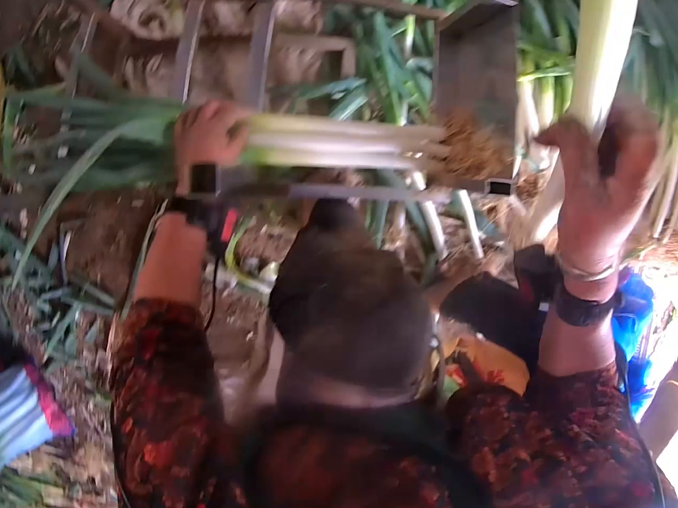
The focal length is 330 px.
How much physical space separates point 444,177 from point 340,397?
37.2cm

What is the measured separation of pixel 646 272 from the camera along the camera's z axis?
2.756ft

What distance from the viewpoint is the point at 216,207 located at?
1.193 ft

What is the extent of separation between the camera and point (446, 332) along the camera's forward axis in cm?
77.8

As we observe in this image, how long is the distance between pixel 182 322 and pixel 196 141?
21.0 cm

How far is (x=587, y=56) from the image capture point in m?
0.108

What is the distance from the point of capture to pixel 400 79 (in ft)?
1.937

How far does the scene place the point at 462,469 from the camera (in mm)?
181

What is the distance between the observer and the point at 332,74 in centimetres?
60.2

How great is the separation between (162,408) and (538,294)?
0.333 m

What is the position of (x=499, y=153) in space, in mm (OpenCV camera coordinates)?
(200, -127, 362)

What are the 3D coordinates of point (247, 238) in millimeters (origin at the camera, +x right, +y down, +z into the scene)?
(-191, -31, 665)

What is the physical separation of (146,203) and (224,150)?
0.389 metres

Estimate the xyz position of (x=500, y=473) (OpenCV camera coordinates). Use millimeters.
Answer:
(104, 156, 169)

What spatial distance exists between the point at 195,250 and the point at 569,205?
353 millimetres

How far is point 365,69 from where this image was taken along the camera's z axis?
58.4 cm

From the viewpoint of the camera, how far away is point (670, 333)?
95.8 cm
